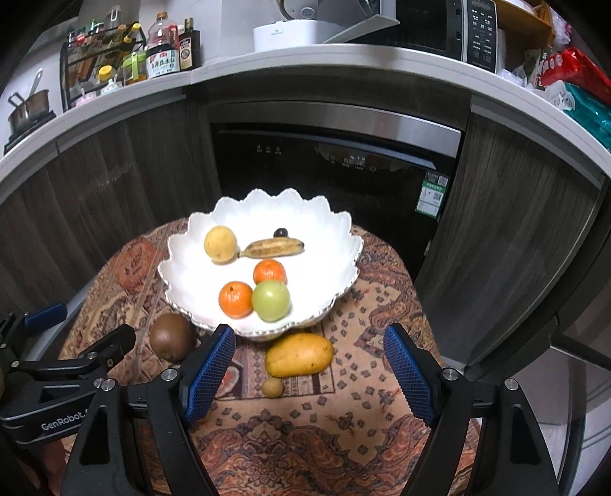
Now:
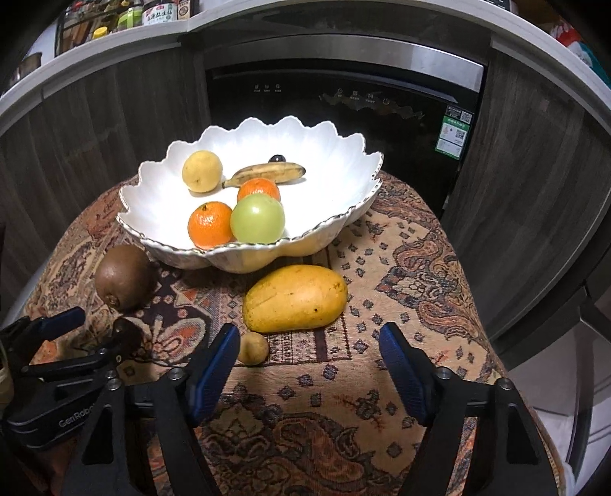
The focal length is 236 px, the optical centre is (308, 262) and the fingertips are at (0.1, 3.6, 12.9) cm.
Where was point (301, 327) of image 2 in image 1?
[303, 373]
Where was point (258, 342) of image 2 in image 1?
[277, 383]
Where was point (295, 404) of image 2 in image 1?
[300, 420]
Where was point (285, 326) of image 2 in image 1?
[293, 373]
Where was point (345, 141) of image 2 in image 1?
[336, 217]
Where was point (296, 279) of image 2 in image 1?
[299, 344]
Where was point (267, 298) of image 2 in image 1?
[281, 357]
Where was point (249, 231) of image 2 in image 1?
[266, 310]
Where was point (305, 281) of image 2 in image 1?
[305, 346]
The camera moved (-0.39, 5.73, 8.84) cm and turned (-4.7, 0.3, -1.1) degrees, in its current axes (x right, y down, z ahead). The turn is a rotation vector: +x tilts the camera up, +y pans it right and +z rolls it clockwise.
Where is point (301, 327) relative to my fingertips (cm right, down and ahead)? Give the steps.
Match in image 1: (303, 373)
Lens distortion: too large to triangulate
Estimated depth ~ 15.6 cm
Right of the camera = (x - centre x) * depth / focal length = (301 - 308) * 15.6 / 236 = -0.5 cm
Down from the camera = (y - centre y) * depth / focal length = (327 - 262) * 15.6 / 236 = 4.3 cm
From the fingertips = (right, down, depth) - fingertips = (-0.5, 4.3, 15.6) - (0.1, 3.6, 12.9) = (-0.6, 0.7, 2.7) cm
If I closed now, would that point be between the fingertips? no
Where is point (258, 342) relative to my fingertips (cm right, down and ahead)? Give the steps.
Match in image 1: (277, 383)
Lens distortion: too large to triangulate
Estimated depth ~ 14.5 cm
Right of the camera ~ -3.3 cm
Down from the camera ~ 5.2 cm
From the fingertips = (right, down, depth) - fingertips = (-3.3, 5.2, 14.5) - (0.1, 3.6, 12.9) = (-3.4, 1.6, 1.6) cm
If I closed now, would that point be between the fingertips? no
